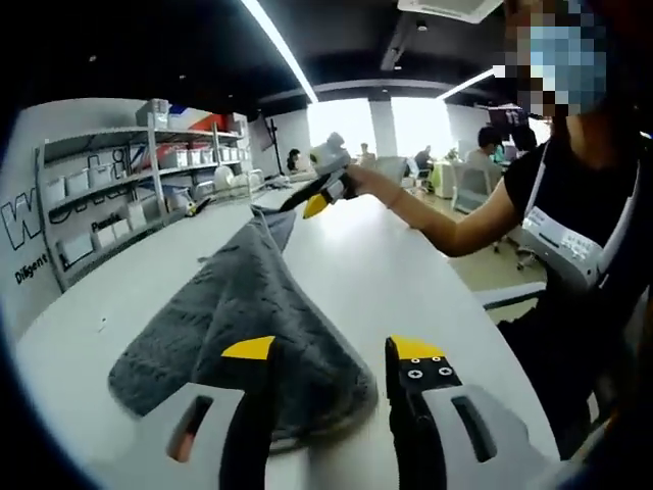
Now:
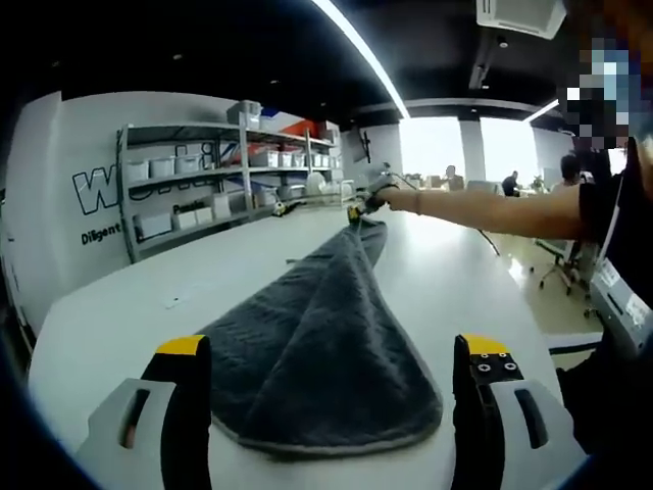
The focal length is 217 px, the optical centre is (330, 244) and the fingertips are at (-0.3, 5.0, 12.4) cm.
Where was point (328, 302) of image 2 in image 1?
[238, 293]
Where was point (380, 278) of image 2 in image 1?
[289, 261]
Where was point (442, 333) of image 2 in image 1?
[361, 307]
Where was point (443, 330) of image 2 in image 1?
[362, 303]
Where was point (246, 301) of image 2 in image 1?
[164, 308]
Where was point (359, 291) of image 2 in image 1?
[267, 276]
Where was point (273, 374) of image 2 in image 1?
[195, 376]
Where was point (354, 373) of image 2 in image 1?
[273, 361]
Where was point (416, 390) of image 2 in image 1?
[342, 370]
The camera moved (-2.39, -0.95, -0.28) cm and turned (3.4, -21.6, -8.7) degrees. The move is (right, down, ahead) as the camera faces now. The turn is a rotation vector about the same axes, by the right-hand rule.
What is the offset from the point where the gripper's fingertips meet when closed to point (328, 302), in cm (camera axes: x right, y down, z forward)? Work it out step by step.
In image 1: (238, 293)
Lens distortion: too large to triangulate
Depth by eye: about 29.8 cm
Right of the camera: about -0.4 cm
Down from the camera: about 8.3 cm
From the fingertips = (right, down, depth) - fingertips = (-0.4, 8.3, 29.8) - (-0.3, 5.0, 12.4) = (-0.1, 3.3, 17.4) cm
Would closing now pinch that exact spot? no
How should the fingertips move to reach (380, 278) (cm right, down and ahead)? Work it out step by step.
In image 1: (289, 261)
Lens distortion: too large to triangulate
Depth by eye: about 37.5 cm
Right of the camera: about 8.8 cm
Down from the camera: about 6.1 cm
From the fingertips = (right, down, depth) - fingertips = (8.8, 6.1, 37.5) - (-0.3, 5.0, 12.4) = (9.1, 1.1, 25.1) cm
Would closing now pinch that exact spot? no
